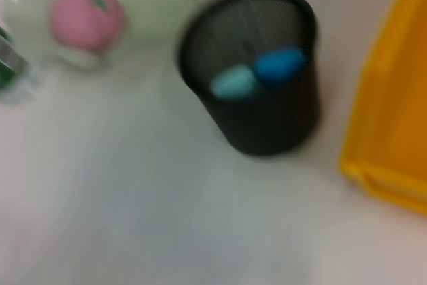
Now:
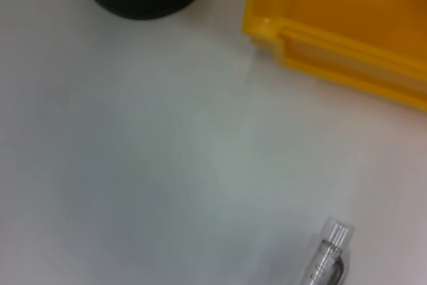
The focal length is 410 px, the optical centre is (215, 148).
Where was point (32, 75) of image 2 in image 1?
[177, 188]
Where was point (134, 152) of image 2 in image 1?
[244, 247]
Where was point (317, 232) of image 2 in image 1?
out of view
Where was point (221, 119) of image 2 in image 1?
[311, 227]
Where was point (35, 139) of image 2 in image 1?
[173, 233]
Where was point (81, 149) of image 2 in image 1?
[205, 243]
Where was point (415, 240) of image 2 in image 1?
out of view
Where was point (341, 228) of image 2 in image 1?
out of view
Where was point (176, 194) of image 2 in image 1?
[274, 284]
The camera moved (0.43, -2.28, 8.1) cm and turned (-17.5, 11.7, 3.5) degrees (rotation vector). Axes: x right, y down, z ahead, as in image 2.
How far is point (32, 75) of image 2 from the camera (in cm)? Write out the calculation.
Same point in image 1: (177, 188)
Lens distortion: small
Without the rotation = (177, 188) rotated by (17.5, -11.7, -3.5) degrees = (86, 65)
Parallax in x = 86 − 32 = 54 px
Pixels from centre = 86 − 215 = -129 px
Depth = (focal length × move right − pixels from centre × move ahead) ÷ parallax = (410 × 0.43 − (-129) × 8.1) ÷ 54 = (176.3 − (-1044.9)) ÷ 54 = 1221.2 ÷ 54 = 22.6 cm
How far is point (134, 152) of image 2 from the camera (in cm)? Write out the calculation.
Same point in image 1: (244, 247)
Lens distortion: small
Without the rotation = (244, 247) rotated by (17.5, -11.7, -3.5) degrees = (162, 120)
Parallax in y = 120 − 152 = -32 px
Pixels from centre = 120 − 148 = -28 px
Depth = (focal length × move down − pixels from centre × move ahead) ÷ parallax = (410 × (-2.28) − (-28) × 8.1) ÷ (-32) = (-934.8 − (-226.8)) ÷ (-32) = -708 ÷ (-32) = 22.1 cm
